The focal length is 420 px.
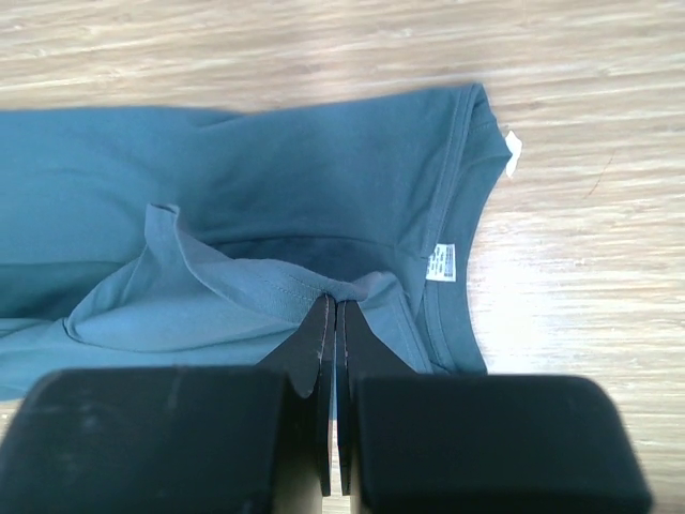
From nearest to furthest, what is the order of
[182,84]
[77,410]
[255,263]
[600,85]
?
1. [77,410]
2. [255,263]
3. [600,85]
4. [182,84]

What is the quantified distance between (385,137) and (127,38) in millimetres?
207

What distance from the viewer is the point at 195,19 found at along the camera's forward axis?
0.30m

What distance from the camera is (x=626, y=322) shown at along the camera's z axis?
0.953 ft

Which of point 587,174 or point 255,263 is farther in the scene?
point 587,174

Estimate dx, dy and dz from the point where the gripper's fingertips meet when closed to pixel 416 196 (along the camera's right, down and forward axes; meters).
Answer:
(0.053, -0.060, 0.143)

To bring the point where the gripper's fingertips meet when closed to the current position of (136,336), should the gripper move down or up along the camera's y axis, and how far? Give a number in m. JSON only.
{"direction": "down", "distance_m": 0.030}

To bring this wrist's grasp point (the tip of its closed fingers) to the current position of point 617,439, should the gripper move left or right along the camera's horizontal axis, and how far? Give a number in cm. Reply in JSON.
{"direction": "right", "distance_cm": 2.4}

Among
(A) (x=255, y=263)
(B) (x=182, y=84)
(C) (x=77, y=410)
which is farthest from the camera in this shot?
(B) (x=182, y=84)

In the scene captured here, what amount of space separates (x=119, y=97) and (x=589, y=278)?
36.9cm

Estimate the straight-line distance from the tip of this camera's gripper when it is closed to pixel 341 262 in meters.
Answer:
0.16

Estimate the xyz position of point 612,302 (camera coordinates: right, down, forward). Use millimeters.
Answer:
(187, 32, 290)

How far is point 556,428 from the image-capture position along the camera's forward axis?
0.03m

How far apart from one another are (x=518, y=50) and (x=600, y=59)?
0.05 m

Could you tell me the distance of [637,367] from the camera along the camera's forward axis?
294mm

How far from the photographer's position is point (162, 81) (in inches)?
12.22

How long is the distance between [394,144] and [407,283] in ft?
0.32

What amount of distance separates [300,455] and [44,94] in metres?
0.38

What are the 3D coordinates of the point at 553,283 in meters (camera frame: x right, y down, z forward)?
(0.148, 0.019, 0.293)

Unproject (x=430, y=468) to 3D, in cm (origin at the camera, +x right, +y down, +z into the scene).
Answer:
(0.6, 1.5, 3.0)

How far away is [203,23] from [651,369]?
1.326 ft

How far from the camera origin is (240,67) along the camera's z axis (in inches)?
11.87

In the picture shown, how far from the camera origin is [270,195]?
310 mm

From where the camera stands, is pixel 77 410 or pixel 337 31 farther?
pixel 337 31

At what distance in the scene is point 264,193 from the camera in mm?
310

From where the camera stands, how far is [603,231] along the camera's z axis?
284 mm
